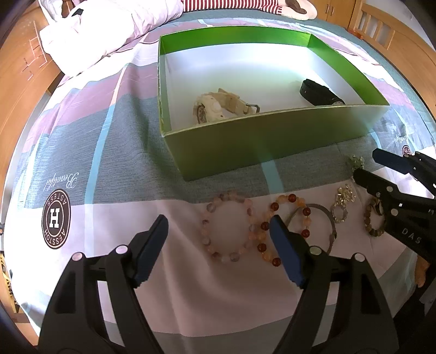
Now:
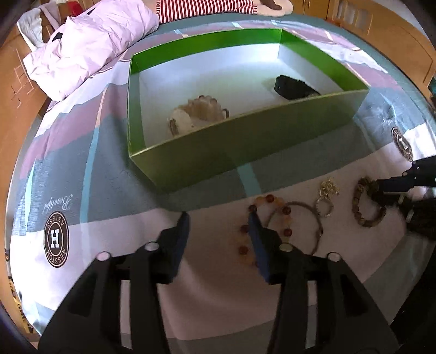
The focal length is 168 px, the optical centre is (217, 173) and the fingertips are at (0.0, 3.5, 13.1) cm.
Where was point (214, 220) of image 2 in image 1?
[235, 214]
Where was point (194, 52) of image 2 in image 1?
[220, 43]
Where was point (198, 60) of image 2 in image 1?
[224, 52]
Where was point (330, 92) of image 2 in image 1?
[353, 102]
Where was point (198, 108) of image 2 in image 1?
[228, 98]
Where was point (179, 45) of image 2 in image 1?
[205, 33]
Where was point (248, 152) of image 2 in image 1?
[273, 150]
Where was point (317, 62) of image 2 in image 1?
[342, 71]
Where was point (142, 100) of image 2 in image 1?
[168, 82]
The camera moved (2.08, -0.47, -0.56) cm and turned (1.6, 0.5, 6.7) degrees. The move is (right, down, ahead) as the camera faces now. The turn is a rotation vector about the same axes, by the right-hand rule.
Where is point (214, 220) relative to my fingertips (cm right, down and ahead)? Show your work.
Same point in image 1: (235, 214)
Lens distortion: small
With the camera's turn undone = (235, 214) rotated by (-1.6, -0.5, -6.7) degrees = (239, 217)
Parallax in x = 239 − 214 = 25 px
Pixels from centre = 239 − 217 = 22 px
Depth = (focal length × move right − pixels from centre × move ahead) ÷ parallax = (168 × 2.08 − 22 × (-0.56)) ÷ 25 = (349.44 − (-12.32)) ÷ 25 = 361.76 ÷ 25 = 14.5 cm
Right of the camera ≈ -0.3 cm
Down from the camera ≈ 4.2 cm
Offset = (right, down, depth) − fingertips = (-0.3, 4.2, 14.5) − (0.0, 3.5, 13.1) = (-0.3, 0.7, 1.4) cm
Is that point where the fingertips would close? maybe
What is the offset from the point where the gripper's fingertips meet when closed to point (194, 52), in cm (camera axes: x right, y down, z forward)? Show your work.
Same point in image 1: (220, 43)
Lens distortion: too large to triangulate
Depth by eye ≈ 21.4 cm
Right of the camera ≈ -3.7 cm
Down from the camera ≈ -19.1 cm
Offset = (right, down, depth) − fingertips = (-3.7, -19.1, 21.4) − (0.0, 3.5, 13.1) = (-3.7, -22.6, 8.3) cm
Is that point where the fingertips would close? no
